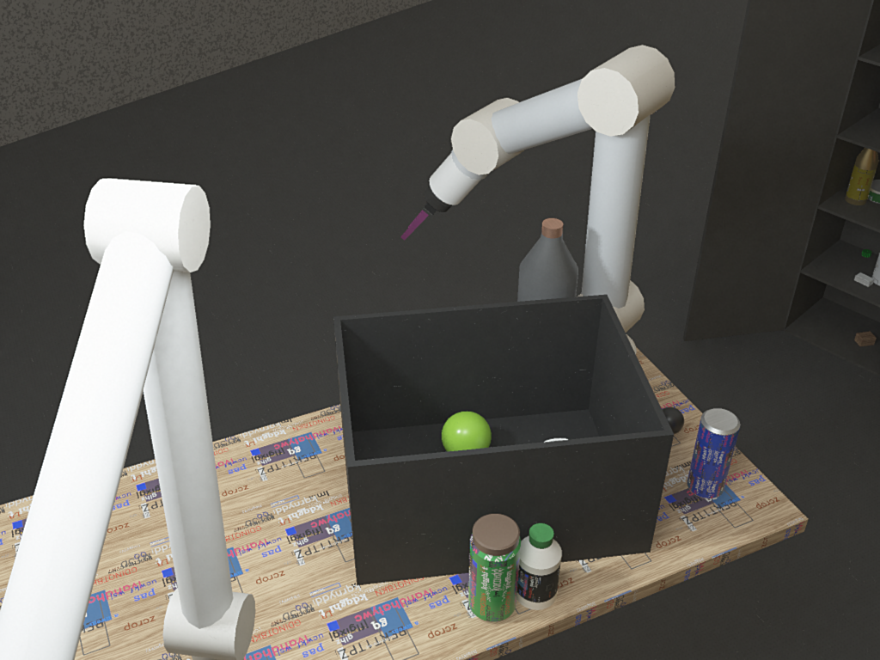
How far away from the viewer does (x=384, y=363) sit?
145.4 centimetres

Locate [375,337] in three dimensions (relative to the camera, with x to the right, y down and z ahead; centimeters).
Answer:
(-9.2, 1.1, 142.2)

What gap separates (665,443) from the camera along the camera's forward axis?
1.218 meters

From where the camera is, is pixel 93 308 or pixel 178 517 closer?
pixel 93 308

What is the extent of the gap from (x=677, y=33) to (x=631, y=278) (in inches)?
88.44

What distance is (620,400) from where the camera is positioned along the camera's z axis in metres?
1.393

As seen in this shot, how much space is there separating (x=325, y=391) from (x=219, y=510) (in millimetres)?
1809

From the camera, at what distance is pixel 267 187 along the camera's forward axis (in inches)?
145.04

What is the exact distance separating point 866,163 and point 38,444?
2.329 m

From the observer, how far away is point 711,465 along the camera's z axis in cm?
137.7

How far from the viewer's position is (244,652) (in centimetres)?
104.9

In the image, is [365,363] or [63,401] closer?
[63,401]

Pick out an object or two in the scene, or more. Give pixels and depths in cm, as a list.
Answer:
- jar (494,567): 118.3 cm

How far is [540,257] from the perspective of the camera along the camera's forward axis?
1440 mm

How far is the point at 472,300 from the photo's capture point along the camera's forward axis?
3115 mm

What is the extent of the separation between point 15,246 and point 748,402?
7.975 ft

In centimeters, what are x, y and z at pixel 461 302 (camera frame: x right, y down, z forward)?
(6.6, -8.8, 310.8)

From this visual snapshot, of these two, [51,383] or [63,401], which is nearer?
[63,401]
